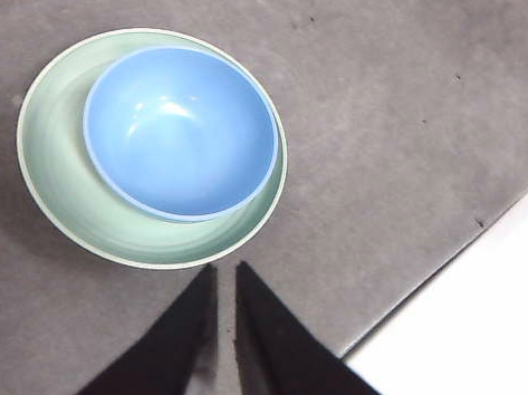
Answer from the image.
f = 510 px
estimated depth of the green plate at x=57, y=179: 33.2 cm
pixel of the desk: x=399, y=56
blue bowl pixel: x=180, y=134
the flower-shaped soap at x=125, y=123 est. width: flower-shaped soap not found
